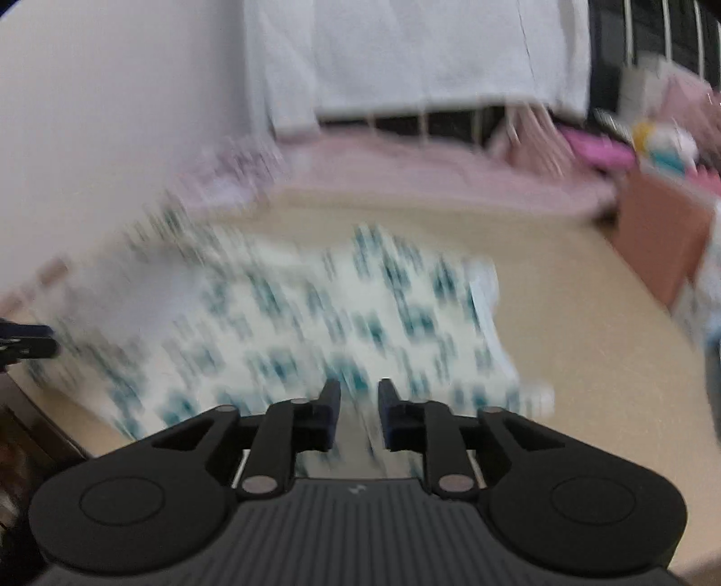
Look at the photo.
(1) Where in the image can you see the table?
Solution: (563, 338)
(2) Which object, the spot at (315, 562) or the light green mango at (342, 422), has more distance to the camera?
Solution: not in frame
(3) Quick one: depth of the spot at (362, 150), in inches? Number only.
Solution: 27.5
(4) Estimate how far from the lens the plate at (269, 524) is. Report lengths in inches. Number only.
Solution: not in the image
